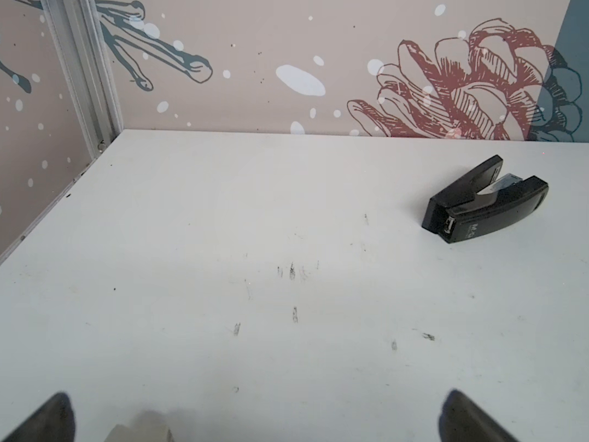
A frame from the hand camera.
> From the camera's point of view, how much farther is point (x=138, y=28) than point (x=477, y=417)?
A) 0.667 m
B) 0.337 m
B)
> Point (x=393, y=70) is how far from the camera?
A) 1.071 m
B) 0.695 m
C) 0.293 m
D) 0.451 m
D)
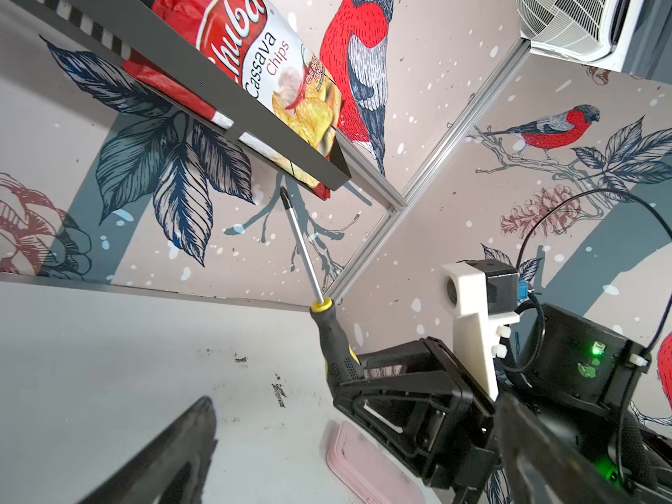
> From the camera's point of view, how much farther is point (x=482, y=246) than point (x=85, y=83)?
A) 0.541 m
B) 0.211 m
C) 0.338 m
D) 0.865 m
C)
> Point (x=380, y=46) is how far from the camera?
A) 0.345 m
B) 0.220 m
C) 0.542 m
C)
